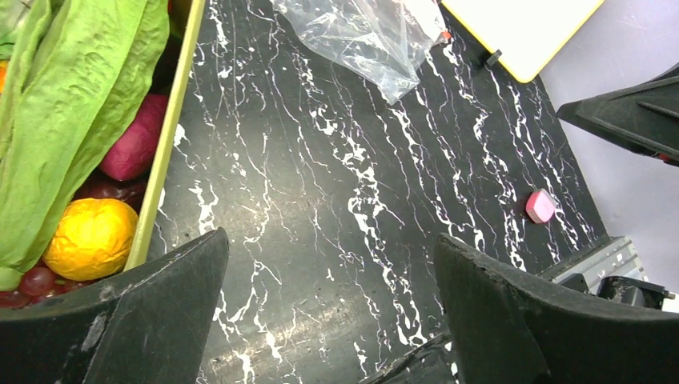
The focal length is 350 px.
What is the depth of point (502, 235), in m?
0.564
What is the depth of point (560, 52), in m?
0.713
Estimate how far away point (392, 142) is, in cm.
51.7
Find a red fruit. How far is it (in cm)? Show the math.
Location: (36, 284)
Opposite edges: (33, 295), (42, 267)
Size in pixels = sqrt((42 - 33)^2 + (295 - 267)^2) = 29 px
Actual size ≈ 1.8 cm
Distance = focal length * actual size / size in pixels = 350 * 1.8 / 29 = 21.7 cm
